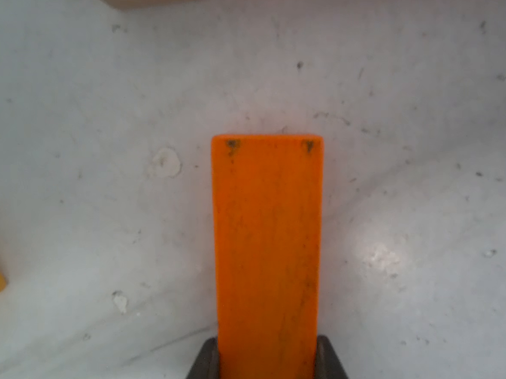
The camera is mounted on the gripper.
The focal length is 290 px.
Hand cam up/down from the tool axis for the orange block at [268, 265]: up
